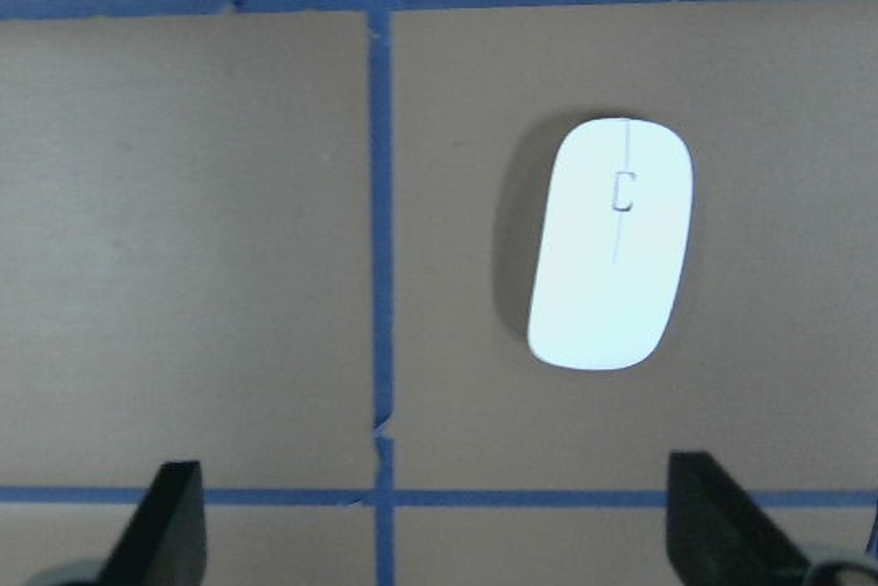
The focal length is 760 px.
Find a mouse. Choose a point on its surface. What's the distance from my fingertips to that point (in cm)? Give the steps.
Where the fingertips would meet: at (430, 473), depth ≈ 16.0 cm
Mouse: at (617, 219), depth ≈ 30.5 cm
Ahead = object depth - fingertip depth = 30.5 - 16.0 = 14.5 cm
Right of the fingertips ≈ 8.5 cm
Down from the fingertips ≈ -4.9 cm
Total distance = √(ahead² + right² + down²) = √(14.5² + 8.5² + (-4.9)²) = 17.5 cm
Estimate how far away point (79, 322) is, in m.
0.356
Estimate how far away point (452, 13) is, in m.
0.306
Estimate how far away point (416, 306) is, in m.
0.345
